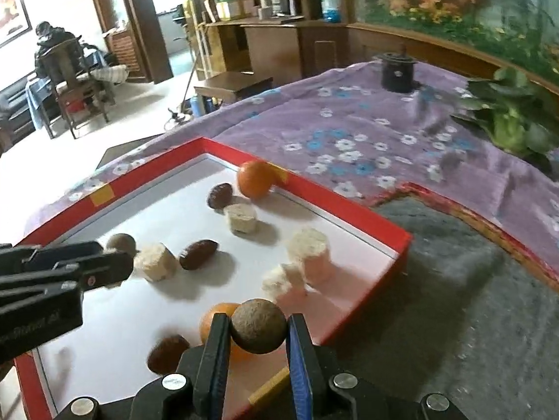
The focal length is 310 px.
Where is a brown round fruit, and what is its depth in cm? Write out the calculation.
Pixel: (259, 326)
Opposite edges: (231, 326), (286, 326)
Size in pixels = 286 - 231 = 55 px
True size: about 2.1 cm
Distance = focal length * true size / size in pixels = 310 * 2.1 / 55 = 11.8 cm
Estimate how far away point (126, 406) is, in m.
0.07
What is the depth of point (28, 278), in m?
0.10
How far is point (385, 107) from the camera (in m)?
0.39
